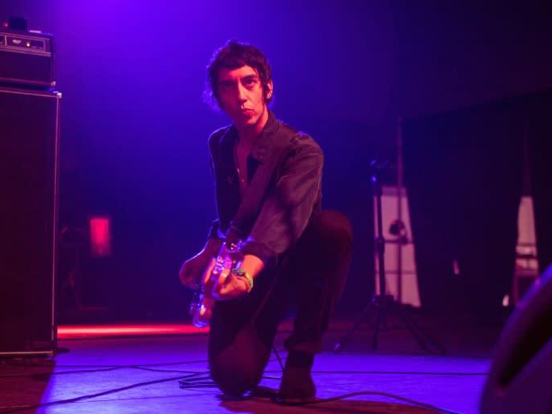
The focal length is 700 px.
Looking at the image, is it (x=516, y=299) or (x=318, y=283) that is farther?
(x=516, y=299)

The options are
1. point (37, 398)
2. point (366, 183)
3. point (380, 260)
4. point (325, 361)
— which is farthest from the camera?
point (366, 183)

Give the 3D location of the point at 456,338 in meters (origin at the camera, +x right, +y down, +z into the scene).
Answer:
(1.33, 0.97, 5.22)

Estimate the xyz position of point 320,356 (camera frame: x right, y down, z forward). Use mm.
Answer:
(235, 793, 3725)

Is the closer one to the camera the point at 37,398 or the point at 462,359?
the point at 37,398

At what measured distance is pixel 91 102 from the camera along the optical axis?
8.45 meters

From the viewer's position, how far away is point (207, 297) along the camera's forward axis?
6.12ft

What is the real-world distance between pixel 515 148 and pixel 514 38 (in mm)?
2012

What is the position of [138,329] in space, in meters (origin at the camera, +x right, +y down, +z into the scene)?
(-1.17, 1.04, 5.97)

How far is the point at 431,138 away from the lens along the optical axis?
8802 millimetres

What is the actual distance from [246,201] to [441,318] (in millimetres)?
6280

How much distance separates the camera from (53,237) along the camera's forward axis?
10.3 feet

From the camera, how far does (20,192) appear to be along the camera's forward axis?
10.2ft

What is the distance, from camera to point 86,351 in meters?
3.99

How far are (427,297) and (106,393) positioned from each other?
7057 mm

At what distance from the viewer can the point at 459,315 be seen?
27.8ft

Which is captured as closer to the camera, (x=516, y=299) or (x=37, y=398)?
(x=37, y=398)

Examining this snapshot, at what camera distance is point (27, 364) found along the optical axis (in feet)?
9.88

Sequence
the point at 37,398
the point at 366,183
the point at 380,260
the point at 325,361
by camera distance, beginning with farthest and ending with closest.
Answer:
the point at 366,183
the point at 380,260
the point at 325,361
the point at 37,398

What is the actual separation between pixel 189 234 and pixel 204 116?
156cm

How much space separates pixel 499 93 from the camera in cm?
785

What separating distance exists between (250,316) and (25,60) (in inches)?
67.1

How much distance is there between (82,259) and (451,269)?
4.48 meters
